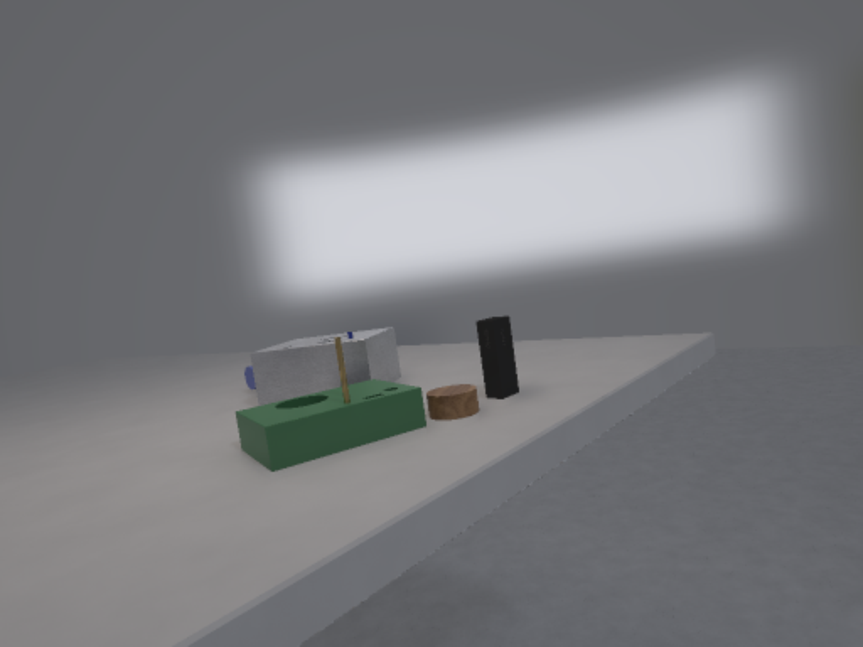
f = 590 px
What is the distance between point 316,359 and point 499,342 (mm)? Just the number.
210
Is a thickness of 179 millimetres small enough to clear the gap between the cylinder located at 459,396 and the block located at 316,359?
nope
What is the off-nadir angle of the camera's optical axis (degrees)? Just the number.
85
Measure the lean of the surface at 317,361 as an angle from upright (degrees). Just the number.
0
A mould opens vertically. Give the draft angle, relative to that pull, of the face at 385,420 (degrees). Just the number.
0
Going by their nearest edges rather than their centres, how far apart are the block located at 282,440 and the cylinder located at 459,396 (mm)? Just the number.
15
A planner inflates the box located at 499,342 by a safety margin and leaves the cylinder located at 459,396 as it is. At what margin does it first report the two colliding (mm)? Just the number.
29
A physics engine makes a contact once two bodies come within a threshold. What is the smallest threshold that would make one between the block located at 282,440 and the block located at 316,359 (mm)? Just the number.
77
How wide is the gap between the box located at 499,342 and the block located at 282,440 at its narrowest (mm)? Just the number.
83
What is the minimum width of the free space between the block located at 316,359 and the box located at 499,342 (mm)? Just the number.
136
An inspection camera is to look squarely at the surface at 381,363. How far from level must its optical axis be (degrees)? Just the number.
0
